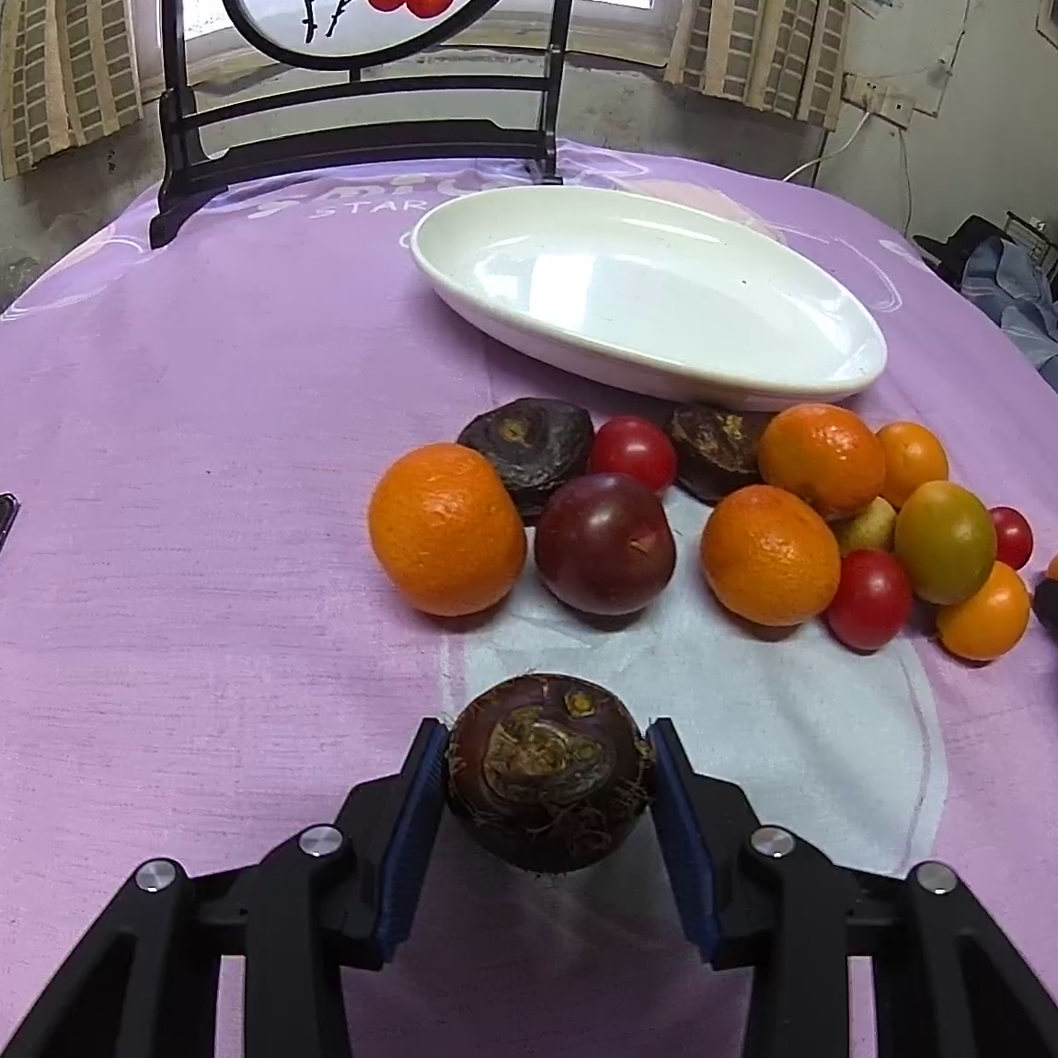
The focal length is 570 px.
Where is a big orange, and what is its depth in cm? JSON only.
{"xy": [448, 535], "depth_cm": 13.1}
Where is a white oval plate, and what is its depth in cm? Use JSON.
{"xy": [626, 291], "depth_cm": 27.7}
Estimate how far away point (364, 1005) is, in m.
0.098
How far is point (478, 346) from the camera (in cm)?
23.5
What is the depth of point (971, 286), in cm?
76.8
